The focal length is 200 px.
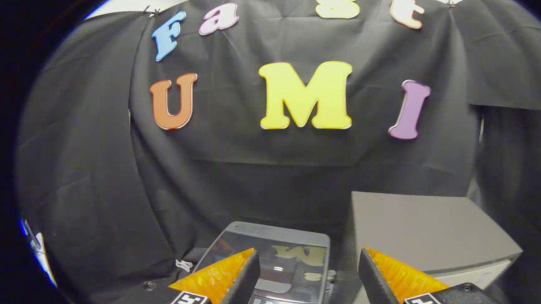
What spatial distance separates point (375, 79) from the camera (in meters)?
0.683

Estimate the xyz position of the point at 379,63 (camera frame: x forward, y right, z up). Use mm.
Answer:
(655, 409, 436)

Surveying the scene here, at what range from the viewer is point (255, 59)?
30.79 inches

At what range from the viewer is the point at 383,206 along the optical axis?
0.410m

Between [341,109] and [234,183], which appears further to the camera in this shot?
[234,183]

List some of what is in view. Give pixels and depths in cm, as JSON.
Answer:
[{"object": "washing machine", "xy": [278, 284], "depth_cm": 44.3}, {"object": "grey box", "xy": [428, 239], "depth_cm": 24.8}]

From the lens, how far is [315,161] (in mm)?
834

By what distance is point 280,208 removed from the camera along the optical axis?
944 millimetres

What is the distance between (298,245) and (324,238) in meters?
0.089

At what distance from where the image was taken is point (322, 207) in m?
0.889

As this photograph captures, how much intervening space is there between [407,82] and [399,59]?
0.124m

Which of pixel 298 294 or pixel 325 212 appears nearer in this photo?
pixel 298 294

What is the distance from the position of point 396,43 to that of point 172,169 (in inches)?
50.41

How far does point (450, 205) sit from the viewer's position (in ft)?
1.132

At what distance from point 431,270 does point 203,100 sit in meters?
1.026

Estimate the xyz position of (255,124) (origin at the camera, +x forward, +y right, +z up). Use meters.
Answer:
(0.859, -0.066, 0.137)

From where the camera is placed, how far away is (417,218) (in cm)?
32.4

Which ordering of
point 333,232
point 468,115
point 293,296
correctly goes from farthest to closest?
point 333,232, point 468,115, point 293,296
